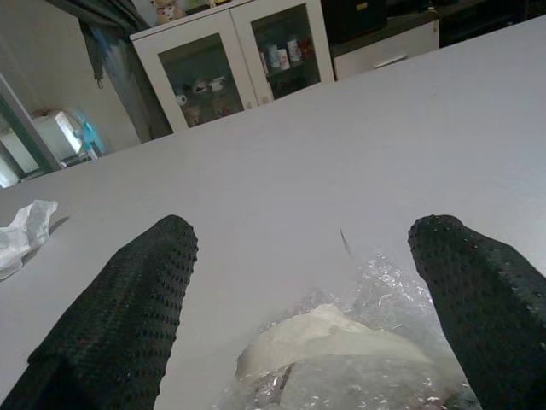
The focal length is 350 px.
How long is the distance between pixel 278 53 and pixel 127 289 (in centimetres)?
122.0

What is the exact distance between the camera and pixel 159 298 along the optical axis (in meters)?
0.073

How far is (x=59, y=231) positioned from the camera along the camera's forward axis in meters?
0.410

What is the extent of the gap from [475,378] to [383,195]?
0.728ft

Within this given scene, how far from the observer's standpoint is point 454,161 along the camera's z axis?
0.976 feet

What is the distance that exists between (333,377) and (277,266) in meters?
0.135

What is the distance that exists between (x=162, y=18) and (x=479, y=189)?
1186mm

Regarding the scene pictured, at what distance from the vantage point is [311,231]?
27.2cm

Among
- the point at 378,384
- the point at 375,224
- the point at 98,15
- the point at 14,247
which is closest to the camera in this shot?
the point at 378,384

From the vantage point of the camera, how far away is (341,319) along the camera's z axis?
0.140 m

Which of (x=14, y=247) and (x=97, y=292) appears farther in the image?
(x=14, y=247)

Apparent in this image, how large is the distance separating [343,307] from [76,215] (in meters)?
0.384

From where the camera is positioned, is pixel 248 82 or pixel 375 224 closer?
pixel 375 224

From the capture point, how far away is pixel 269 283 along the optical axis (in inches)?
9.27

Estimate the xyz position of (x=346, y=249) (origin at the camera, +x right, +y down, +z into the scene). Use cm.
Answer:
(4.9, 3.2, 24.2)

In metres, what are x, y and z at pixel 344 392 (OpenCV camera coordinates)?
(0.022, 0.062, 0.112)

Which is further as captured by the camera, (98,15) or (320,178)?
(98,15)

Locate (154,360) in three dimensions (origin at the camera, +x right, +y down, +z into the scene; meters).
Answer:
(-0.025, 0.032, 0.069)

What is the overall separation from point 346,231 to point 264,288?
0.076 m

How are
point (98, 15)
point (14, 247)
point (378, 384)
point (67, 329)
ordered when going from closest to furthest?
point (67, 329), point (378, 384), point (14, 247), point (98, 15)

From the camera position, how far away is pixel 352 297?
199 mm

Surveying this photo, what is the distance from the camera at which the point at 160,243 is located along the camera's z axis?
3.15 inches

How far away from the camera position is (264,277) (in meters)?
0.243
